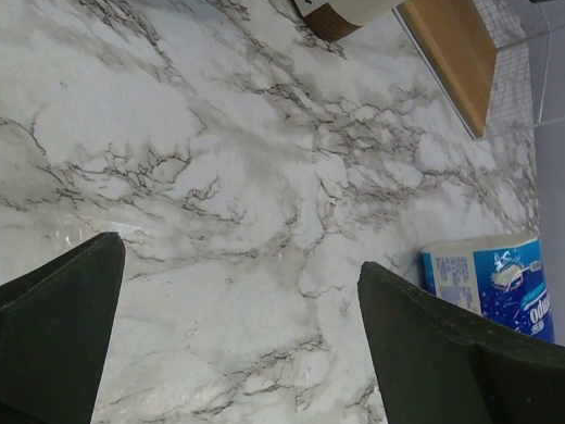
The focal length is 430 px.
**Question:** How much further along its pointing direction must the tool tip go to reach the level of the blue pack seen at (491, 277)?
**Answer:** 12.2 cm

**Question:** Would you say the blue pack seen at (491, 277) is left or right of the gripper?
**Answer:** Right

